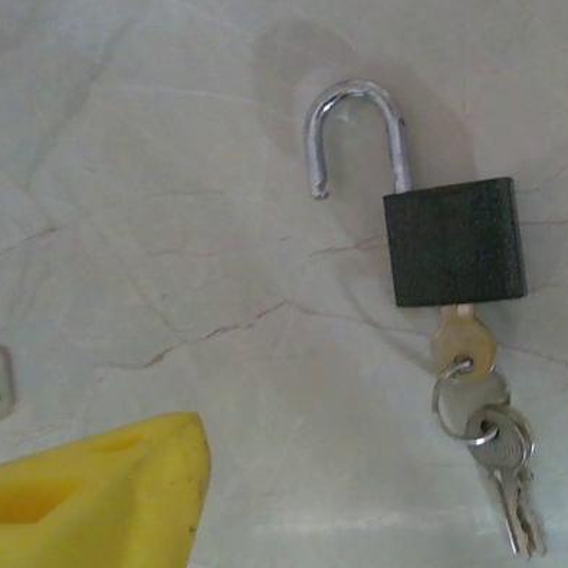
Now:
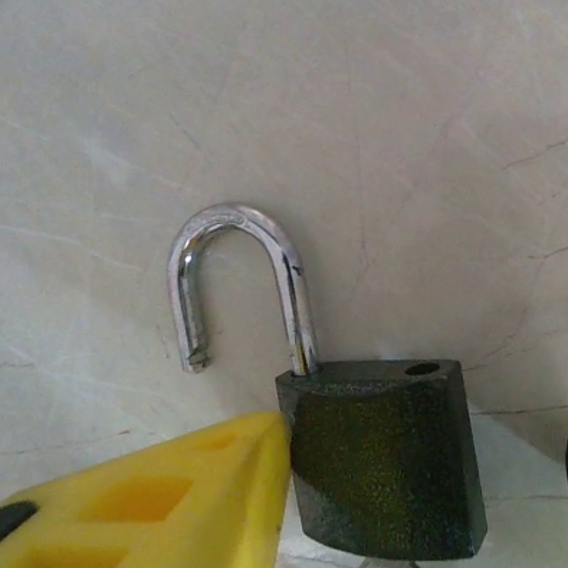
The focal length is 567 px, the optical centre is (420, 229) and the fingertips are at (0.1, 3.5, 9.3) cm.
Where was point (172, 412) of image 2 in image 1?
[319, 225]
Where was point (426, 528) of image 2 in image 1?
[492, 278]
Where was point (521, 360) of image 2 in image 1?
out of view
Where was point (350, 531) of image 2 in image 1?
[437, 289]
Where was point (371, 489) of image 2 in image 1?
[455, 256]
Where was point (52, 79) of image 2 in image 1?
out of view
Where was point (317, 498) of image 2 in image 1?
[412, 272]
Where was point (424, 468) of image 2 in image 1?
[493, 237]
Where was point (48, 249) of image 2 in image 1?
[243, 109]
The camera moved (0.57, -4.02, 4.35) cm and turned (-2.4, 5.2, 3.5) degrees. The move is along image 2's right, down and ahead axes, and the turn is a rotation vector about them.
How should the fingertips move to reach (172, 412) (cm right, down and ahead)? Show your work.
In image 1: (319, 225)
Lens distortion: small
Corrected for the turn = (319, 225) rotated by (2.4, -5.2, -3.5) degrees = (264, 209)
Shift in y = 209 − 412 = -203 px
Pixels from centre = 209 − 229 = -20 px
Depth = (focal length × move down − pixels from centre × move ahead) / shift = (567 × (-4.02) − (-20) × 4.35) / (-203) = (-2279.34 − (-87)) / (-203) = -2192.34 / (-203) = 10.8 cm
Right of the camera = (x − centre x) × depth / focal length = (172 − 420) × 10.8 / 567 = -4.7 cm
Down from the camera = (y − centre y) × depth / focal length = (412 − 229) × 10.8 / 567 = 3.5 cm
Offset = (right, down, depth) − fingertips = (-4.7, 3.5, 10.8) − (0.1, 3.5, 9.3) = (-4.8, 0.0, 1.5) cm
Is that point where the fingertips would close? maybe
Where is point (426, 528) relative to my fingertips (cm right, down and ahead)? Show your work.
In image 1: (492, 278)
Lens distortion: small
Corrected for the turn = (492, 278) rotated by (2.4, -5.2, -3.5) degrees = (442, 251)
Shift in y = 251 − 528 = -277 px
Pixels from centre = 251 − 229 = 22 px
Depth = (focal length × move down − pixels from centre × move ahead) / shift = (567 × (-4.02) − 22 × 4.35) / (-277) = (-2279.34 − 95.7) / (-277) = -2375.04 / (-277) = 8.6 cm
Right of the camera = (x − centre x) × depth / focal length = (426 − 420) × 8.6 / 567 = 0.1 cm
Down from the camera = (y − centre y) × depth / focal length = (528 − 229) × 8.6 / 567 = 4.5 cm
Offset = (right, down, depth) − fingertips = (0.1, 4.5, 8.6) − (0.1, 3.5, 9.3) = (0.0, 1.0, -0.7) cm
Is that point where the fingertips would close? yes
